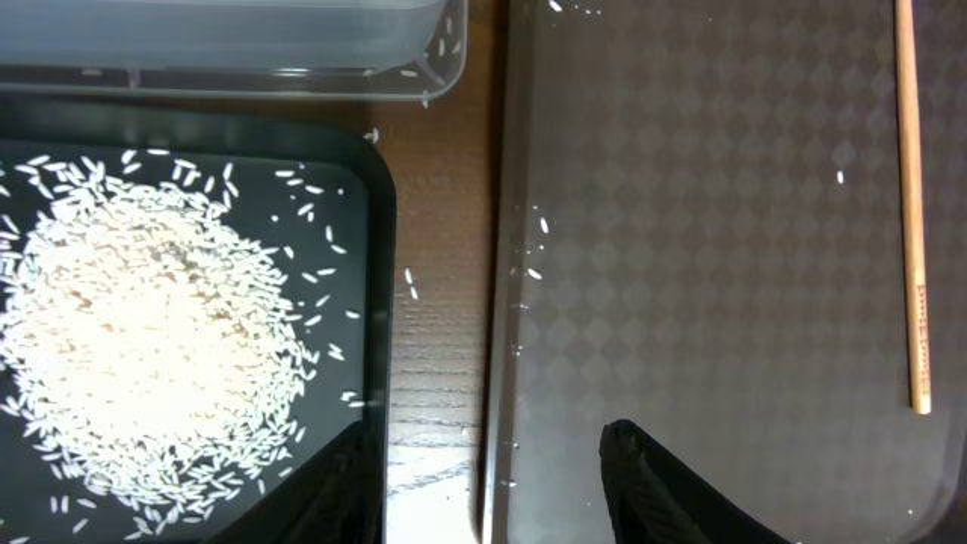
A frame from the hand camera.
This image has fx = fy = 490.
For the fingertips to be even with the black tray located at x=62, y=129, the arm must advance 4.2 in.
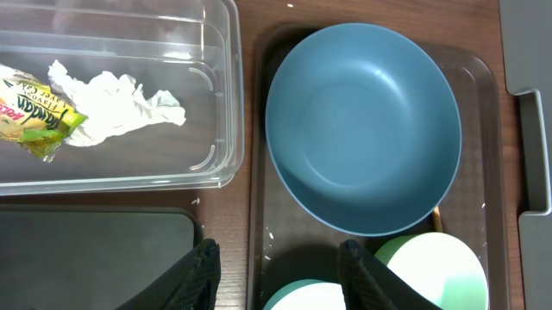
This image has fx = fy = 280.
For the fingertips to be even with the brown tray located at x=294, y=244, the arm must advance 5.7 in.
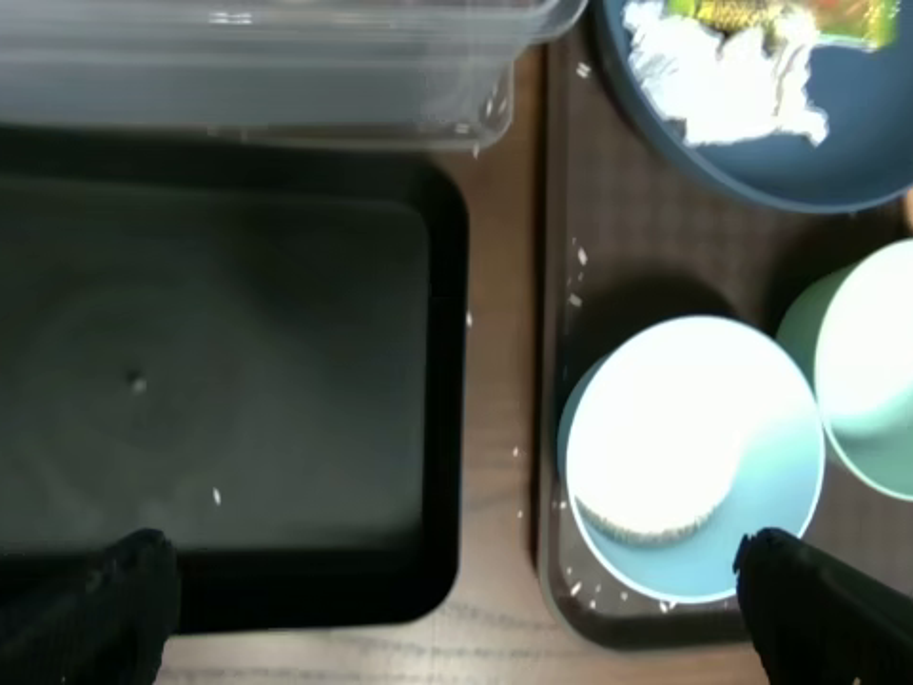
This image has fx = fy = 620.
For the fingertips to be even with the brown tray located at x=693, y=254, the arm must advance 9.1 in.
